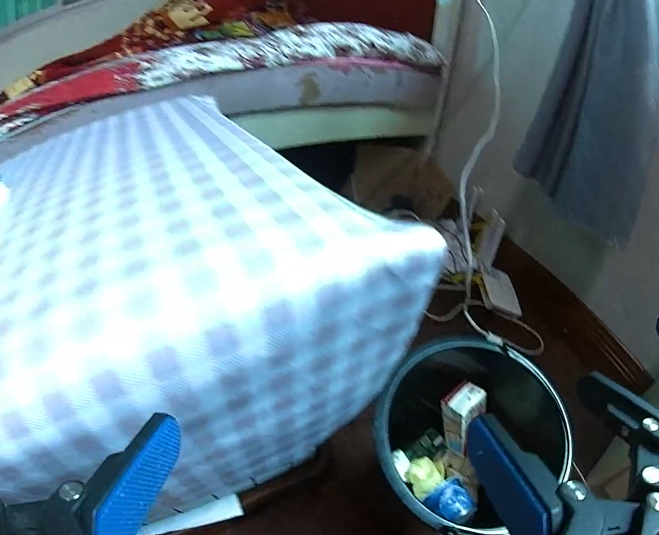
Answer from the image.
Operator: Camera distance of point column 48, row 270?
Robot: about 16.7 cm
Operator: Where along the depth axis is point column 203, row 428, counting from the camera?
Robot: about 18.4 cm
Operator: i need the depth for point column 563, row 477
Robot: about 25.6 cm
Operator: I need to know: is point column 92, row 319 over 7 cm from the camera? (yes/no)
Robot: yes
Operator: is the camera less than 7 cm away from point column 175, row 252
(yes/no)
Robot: no
